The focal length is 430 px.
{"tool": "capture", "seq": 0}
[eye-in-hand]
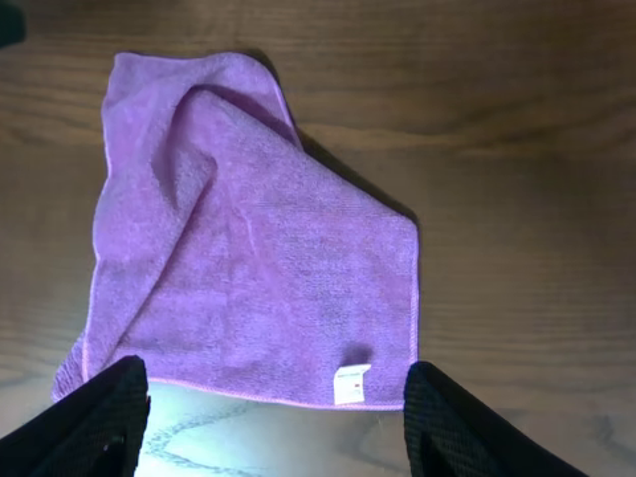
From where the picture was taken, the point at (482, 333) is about 317 mm away.
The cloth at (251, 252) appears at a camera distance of 308 mm.
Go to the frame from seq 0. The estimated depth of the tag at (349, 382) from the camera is 302 mm.
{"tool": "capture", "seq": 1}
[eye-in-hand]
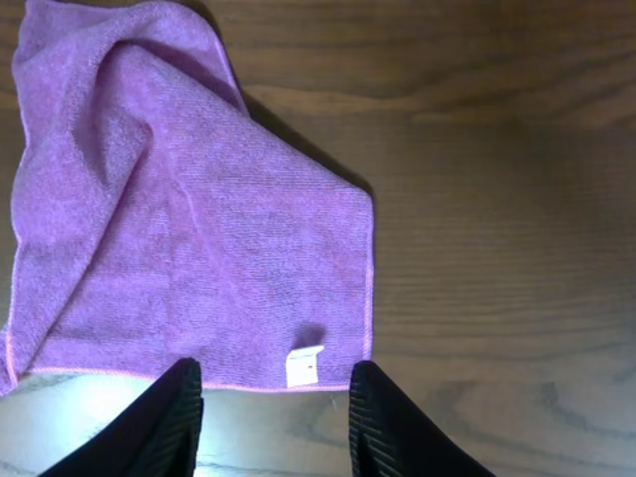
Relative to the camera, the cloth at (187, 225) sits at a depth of 277 mm.
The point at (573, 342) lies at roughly 319 mm from the camera.
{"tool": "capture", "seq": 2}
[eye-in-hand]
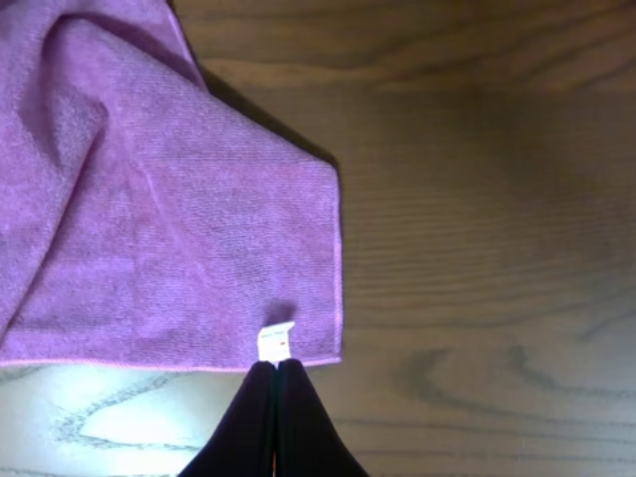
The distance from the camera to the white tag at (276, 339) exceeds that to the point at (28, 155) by 61 mm.
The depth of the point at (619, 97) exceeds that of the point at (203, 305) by 52 mm.
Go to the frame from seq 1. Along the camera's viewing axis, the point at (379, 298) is 301 mm out.
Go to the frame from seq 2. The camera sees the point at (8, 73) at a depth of 211 mm.
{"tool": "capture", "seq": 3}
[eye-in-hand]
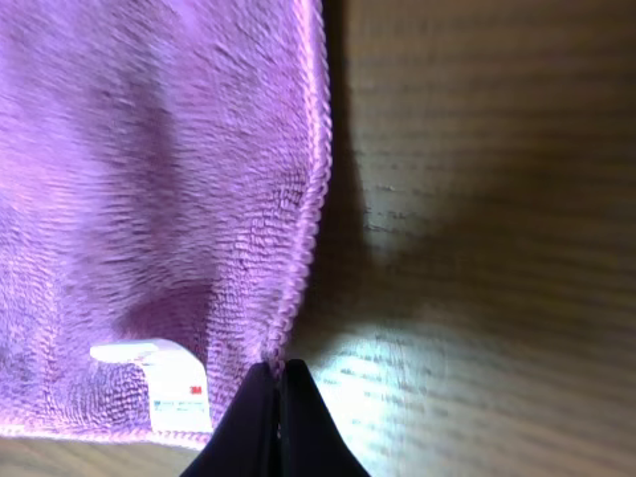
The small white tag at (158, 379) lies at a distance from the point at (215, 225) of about 50 mm.
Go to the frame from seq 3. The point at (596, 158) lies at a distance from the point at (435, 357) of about 52 mm.
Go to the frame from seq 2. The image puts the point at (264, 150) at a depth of 260 mm.
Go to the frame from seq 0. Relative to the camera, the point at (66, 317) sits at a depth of 310 mm.
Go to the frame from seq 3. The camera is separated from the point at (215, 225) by 109 mm.
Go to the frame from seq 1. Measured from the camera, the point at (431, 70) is 304 mm away.
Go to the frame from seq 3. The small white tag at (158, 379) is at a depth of 121 mm.
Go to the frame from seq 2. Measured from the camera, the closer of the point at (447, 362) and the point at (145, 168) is the point at (145, 168).
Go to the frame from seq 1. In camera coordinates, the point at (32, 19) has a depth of 265 mm.
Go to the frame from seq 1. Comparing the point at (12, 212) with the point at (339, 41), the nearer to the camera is the point at (12, 212).
